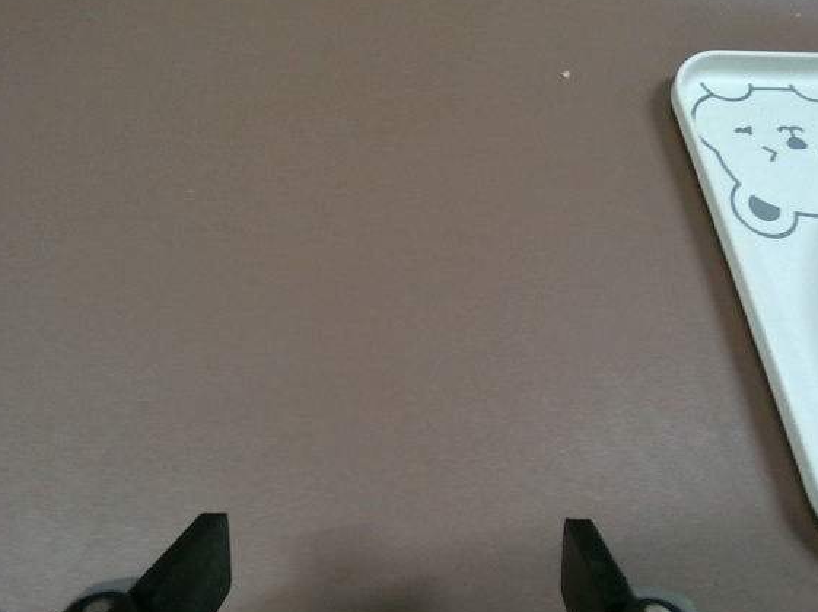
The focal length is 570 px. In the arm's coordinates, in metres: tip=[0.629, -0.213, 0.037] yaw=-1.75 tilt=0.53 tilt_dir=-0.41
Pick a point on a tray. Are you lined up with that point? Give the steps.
Tray: at (789, 133)
Spot straight below the gripper: (390, 557)
Offset right in the image ≈ 0.214 m
Offset up in the image ≈ 0.212 m
Image right, in the arm's axes = (cos(yaw), sin(yaw)) = (cos(-1.75), sin(-1.75)) = (-0.178, -0.984)
Image up, in the arm's axes = (-sin(yaw), cos(yaw)) = (0.984, -0.178)
Move = offset right · image right + offset up · image up = 0.214 · (-0.178, -0.984) + 0.212 · (0.984, -0.178) = (0.171, -0.248) m
Goal = tip + move = (0.629, -0.213) + (0.171, -0.248) = (0.800, -0.461) m
Distance to move = √(0.171² + (-0.248)²) = 0.301 m
Lined up (within 0.02 m)? 0.301 ≥ 0.02, so no
